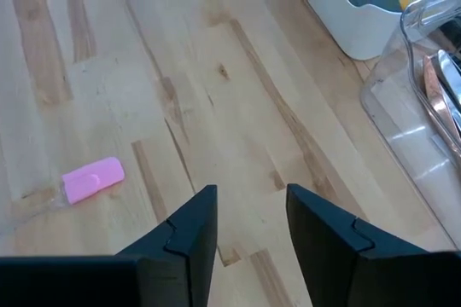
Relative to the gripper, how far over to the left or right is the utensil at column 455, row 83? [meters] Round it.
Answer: 0.25 meters right.
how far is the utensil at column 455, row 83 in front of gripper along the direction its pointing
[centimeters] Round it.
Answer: 23 centimeters.
